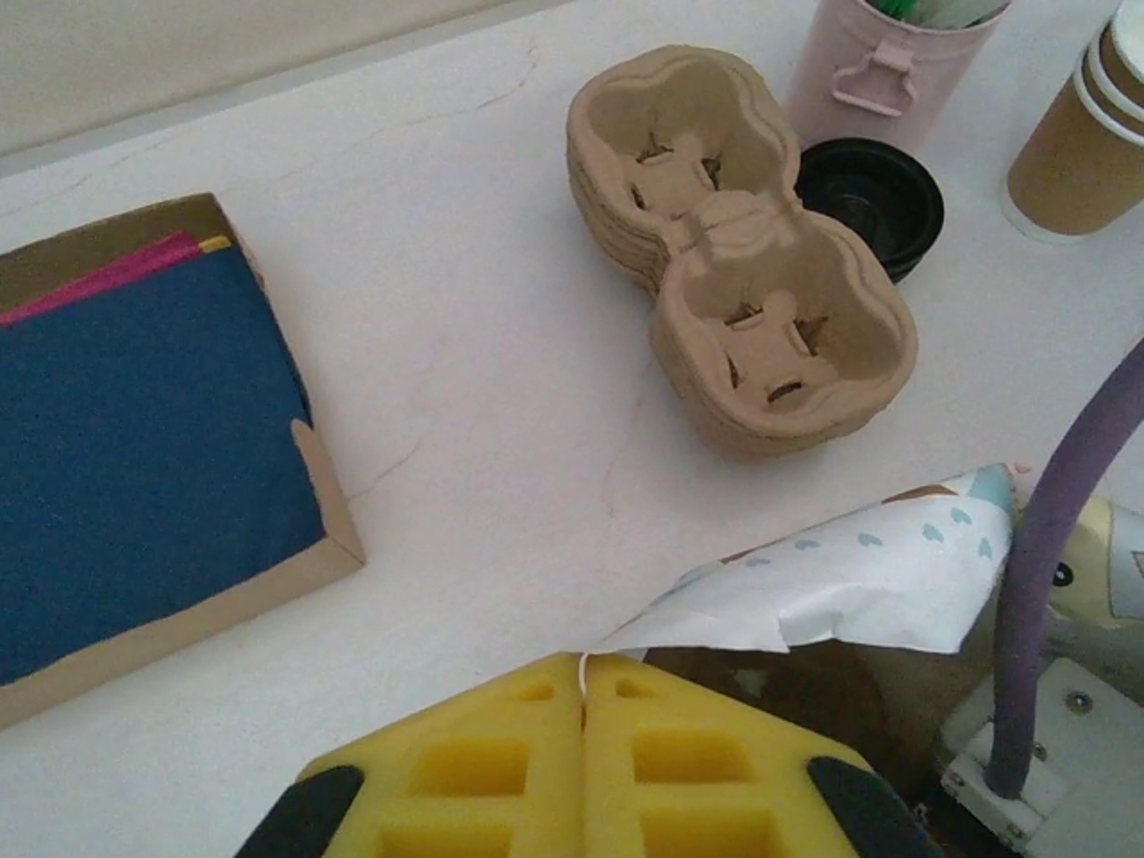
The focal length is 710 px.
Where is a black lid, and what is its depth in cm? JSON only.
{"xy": [855, 179], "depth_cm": 40.8}
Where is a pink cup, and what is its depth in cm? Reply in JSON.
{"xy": [876, 75], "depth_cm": 36.6}
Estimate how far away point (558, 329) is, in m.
0.404
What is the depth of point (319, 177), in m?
0.442
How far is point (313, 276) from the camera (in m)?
0.414
